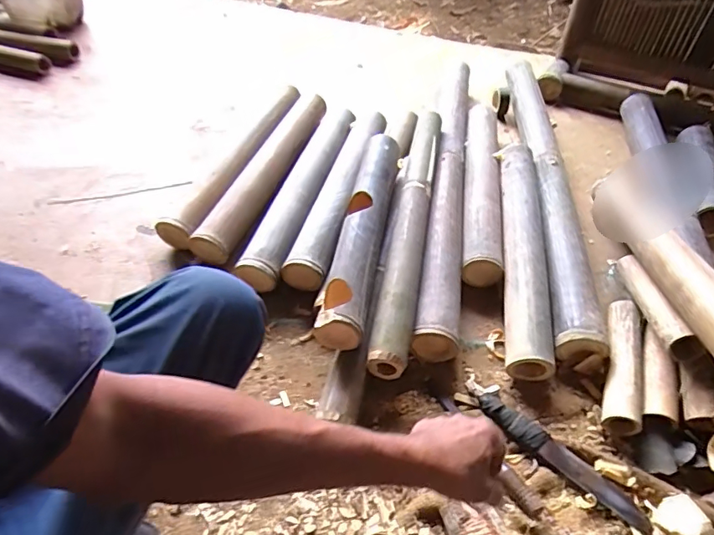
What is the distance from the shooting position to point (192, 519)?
0.62 metres

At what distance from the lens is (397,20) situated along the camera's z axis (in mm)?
2218

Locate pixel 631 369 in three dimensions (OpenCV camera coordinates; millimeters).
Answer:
(415, 155, 718)

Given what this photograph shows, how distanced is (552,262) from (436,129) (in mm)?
409

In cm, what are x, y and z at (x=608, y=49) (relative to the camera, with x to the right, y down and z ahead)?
(70.6, -61.1, 133.2)

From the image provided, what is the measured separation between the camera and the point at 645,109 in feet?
3.86

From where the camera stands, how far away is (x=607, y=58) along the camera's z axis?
135.0cm

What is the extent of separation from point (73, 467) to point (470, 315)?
684mm

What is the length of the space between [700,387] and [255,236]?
2.414ft

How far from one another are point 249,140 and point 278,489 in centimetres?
84.7

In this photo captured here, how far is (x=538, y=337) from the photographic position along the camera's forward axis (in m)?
0.73

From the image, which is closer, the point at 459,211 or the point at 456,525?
the point at 456,525

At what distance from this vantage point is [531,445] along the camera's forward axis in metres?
0.68

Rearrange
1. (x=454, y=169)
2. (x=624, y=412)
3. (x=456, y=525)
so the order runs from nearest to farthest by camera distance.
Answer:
(x=456, y=525), (x=624, y=412), (x=454, y=169)

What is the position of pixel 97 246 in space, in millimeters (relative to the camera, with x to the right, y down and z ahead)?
(-504, -42, 924)

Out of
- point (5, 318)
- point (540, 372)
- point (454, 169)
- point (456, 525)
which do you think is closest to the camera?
point (5, 318)

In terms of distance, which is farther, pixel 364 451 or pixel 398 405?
pixel 398 405

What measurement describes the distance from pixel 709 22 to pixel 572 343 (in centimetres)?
99.1

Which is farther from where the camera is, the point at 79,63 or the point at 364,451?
the point at 79,63

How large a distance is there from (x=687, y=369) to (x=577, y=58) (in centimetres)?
102.6

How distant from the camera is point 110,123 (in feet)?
3.96

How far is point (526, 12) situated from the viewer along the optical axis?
7.213 ft

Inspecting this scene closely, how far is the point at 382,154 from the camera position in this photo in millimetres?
951
